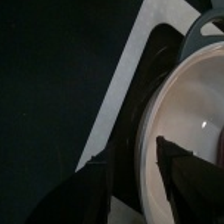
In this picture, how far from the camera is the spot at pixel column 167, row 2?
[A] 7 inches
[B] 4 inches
A
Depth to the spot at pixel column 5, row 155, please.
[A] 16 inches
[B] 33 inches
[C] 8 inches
C
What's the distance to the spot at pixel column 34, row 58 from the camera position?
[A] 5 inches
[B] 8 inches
B
